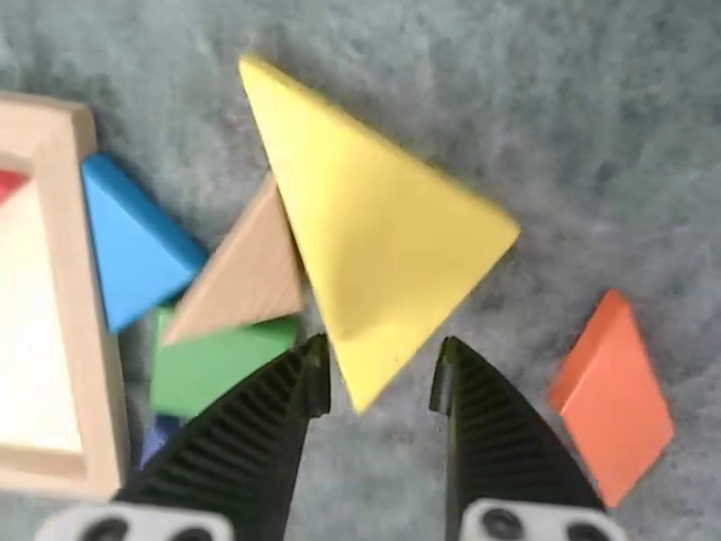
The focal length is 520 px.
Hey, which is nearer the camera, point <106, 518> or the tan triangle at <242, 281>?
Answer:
point <106, 518>
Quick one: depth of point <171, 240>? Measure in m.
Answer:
0.118
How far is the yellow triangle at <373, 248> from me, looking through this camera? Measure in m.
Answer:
0.113
